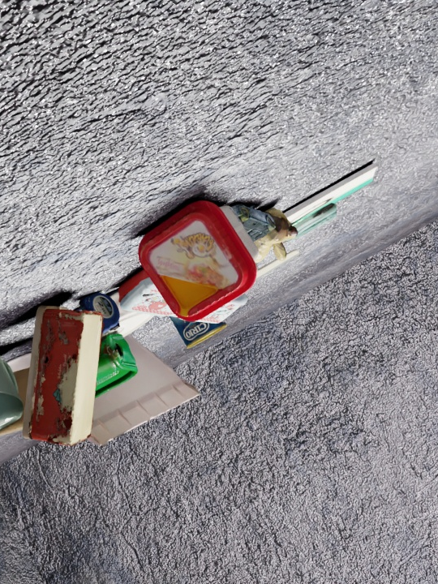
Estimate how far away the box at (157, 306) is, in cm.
108.5
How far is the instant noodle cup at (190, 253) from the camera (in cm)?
87.2
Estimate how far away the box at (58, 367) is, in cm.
94.0
